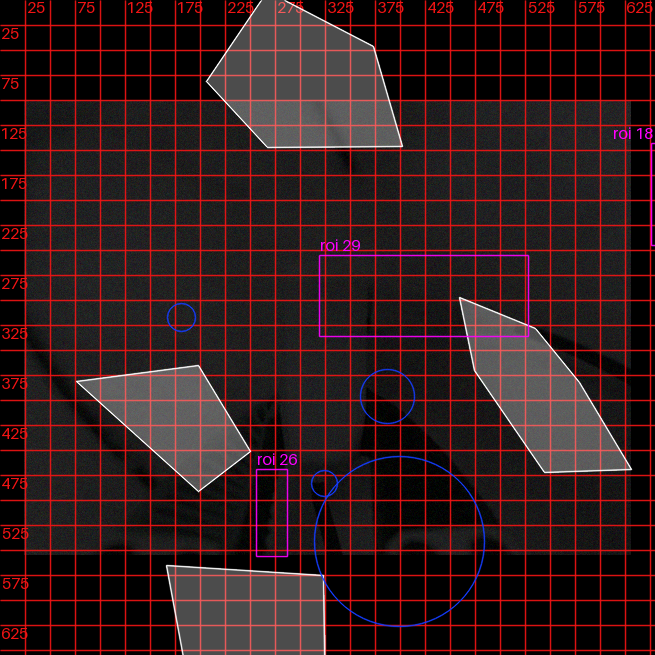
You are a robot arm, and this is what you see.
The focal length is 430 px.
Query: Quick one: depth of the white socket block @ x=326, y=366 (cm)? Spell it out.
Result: eleven centimetres
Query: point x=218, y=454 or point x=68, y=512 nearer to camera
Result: point x=218, y=454
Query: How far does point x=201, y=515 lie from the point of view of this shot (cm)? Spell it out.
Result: nine centimetres
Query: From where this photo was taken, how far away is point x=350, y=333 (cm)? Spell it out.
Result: eleven centimetres
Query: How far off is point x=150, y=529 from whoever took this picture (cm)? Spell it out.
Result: eight centimetres
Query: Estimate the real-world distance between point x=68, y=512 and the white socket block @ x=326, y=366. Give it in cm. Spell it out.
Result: fifteen centimetres
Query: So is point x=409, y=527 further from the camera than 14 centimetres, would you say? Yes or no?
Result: no
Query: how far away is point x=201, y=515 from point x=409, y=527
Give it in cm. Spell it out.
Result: four centimetres
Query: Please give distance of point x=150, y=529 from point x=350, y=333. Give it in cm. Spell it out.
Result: six centimetres
